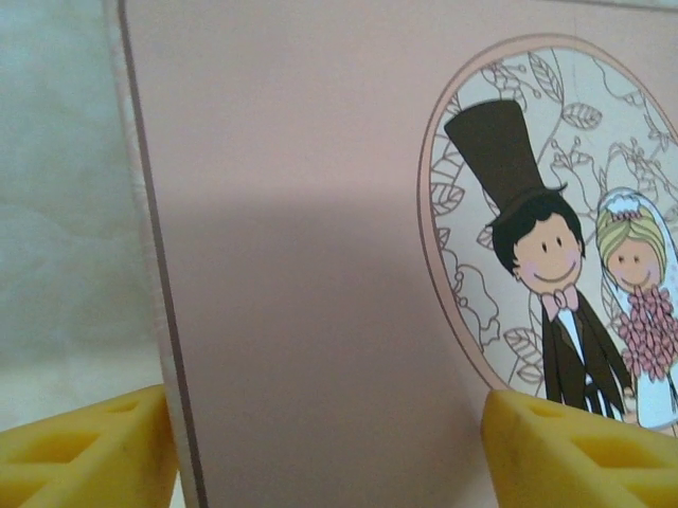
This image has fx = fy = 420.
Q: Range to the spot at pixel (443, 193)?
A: The depth is 10.2cm.
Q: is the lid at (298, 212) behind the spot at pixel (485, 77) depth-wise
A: No
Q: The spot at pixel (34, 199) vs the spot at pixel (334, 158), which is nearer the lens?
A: The spot at pixel (334, 158) is nearer the lens.
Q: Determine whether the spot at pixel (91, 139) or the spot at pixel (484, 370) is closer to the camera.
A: The spot at pixel (484, 370).
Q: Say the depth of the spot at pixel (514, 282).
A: Approximately 10.6cm.
